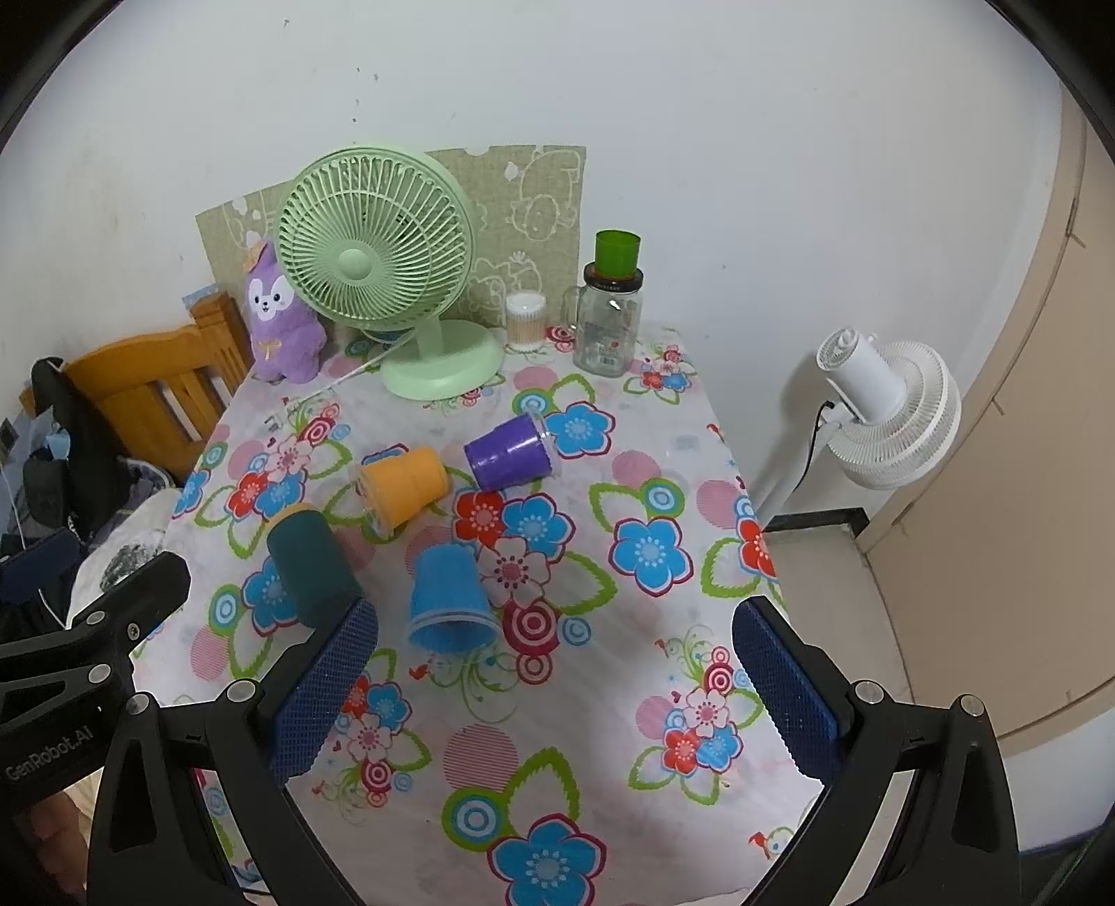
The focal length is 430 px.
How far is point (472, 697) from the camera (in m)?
0.31
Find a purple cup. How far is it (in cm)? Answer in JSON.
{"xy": [513, 454], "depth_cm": 40.6}
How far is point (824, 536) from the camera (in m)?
1.28
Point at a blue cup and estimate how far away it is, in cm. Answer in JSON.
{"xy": [451, 615], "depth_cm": 28.2}
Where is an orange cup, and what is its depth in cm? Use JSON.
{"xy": [396, 486], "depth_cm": 37.4}
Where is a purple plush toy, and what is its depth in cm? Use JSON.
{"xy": [288, 334], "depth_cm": 50.9}
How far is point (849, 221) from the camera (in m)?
0.50
